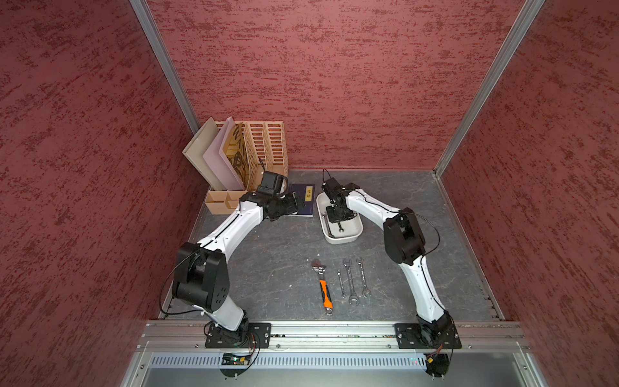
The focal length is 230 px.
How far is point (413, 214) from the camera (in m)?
0.616
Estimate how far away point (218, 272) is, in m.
0.446
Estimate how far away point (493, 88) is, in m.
0.893
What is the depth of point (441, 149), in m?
1.173
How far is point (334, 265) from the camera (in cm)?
90.9
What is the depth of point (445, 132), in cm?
109.0
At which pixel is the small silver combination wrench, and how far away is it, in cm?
(343, 294), 84.1 cm
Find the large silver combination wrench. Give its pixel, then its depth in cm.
(354, 300), 82.4 cm
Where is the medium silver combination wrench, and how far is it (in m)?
(366, 292), 0.844 m
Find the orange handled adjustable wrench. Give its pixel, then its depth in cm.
(317, 266), 89.5 cm
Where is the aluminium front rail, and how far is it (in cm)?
(482, 336), 77.4 cm
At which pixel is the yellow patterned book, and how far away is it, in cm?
(236, 151), 101.4 cm
